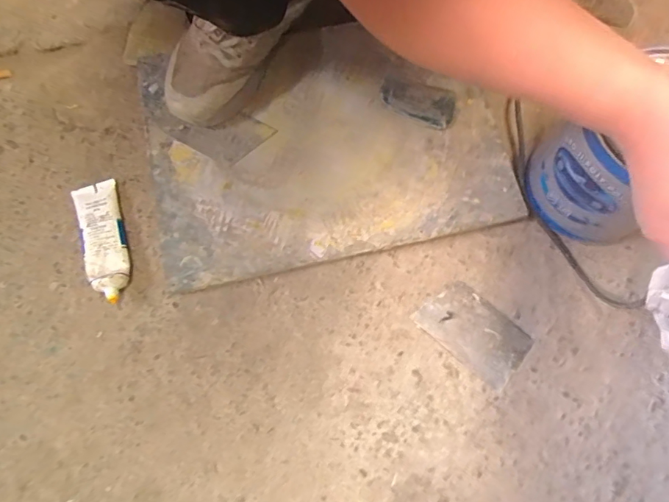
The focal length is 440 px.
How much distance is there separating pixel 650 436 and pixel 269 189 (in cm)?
52.5

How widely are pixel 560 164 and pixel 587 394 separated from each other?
0.265 metres

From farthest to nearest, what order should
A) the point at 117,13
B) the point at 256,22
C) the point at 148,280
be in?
the point at 117,13 → the point at 148,280 → the point at 256,22

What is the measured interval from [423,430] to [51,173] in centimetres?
54.1

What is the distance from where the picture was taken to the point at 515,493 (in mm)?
487

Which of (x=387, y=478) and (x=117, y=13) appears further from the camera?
(x=117, y=13)

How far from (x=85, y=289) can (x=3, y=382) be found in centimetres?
13.0

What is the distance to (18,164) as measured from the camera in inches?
21.68

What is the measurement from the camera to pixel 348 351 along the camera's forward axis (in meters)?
0.515

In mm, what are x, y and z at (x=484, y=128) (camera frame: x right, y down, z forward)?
(194, -158, 574)

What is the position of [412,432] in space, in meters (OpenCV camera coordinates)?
(0.087, 0.202, 0.496)

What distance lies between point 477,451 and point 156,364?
37.2cm

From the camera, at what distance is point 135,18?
0.600m

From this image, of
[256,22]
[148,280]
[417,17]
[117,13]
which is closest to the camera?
[417,17]

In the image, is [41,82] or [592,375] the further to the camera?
[41,82]

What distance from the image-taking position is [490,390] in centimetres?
51.0

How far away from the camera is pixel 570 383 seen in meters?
0.516

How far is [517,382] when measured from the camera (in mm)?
513

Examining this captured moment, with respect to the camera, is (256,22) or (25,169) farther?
(25,169)

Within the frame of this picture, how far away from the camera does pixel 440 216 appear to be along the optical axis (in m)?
0.543

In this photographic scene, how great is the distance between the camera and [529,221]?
56.3 centimetres

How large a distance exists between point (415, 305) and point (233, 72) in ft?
1.163

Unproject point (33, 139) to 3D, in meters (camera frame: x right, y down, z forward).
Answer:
(-0.384, -0.142, 0.568)
